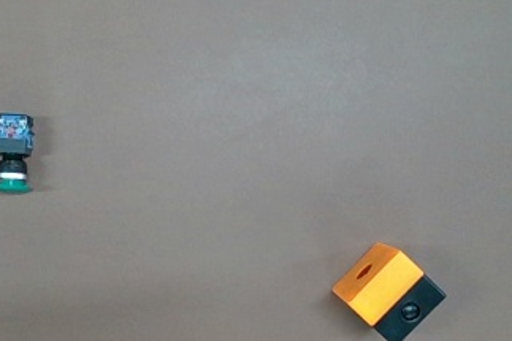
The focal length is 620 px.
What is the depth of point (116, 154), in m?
0.65
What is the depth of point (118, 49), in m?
0.64
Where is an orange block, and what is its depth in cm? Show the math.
Pixel: (385, 273)
Endpoints: (352, 307), (405, 255)
Span in the image = √((405 - 352)² + (307 - 255)²) = 74 px
True span ≈ 7.1 cm
Distance = focal length × true span / span in the image = 620 × 7.1 / 74 = 59.5 cm
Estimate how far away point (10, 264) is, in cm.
66.6
